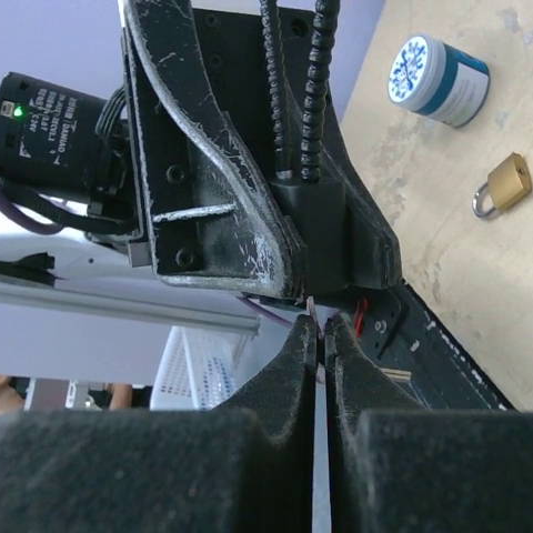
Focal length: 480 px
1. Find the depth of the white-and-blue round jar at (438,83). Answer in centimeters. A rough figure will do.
42 cm.
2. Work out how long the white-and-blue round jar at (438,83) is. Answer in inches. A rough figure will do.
3 in.
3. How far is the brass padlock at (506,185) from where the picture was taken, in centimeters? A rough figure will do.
38 cm.
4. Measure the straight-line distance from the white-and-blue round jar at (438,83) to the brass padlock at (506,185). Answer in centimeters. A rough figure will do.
11 cm.
